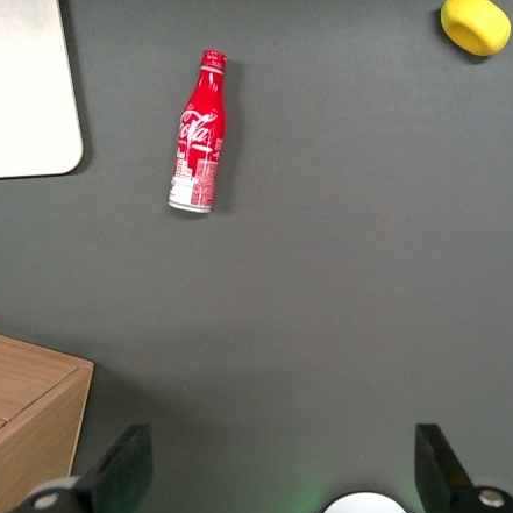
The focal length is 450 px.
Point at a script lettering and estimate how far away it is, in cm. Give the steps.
Position in the image: (198, 126)
Endpoints: (181, 126), (210, 131)
Apparent size = √((210 − 181)² + (131 − 126)²) = 29 px
Actual size ≈ 3.5 cm
Distance from the camera = focal length × actual size ÷ apparent size = 450 × 3.5 ÷ 29 = 54.3 cm
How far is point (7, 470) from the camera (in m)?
0.465
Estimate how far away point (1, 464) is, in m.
0.451
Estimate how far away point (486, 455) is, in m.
0.670
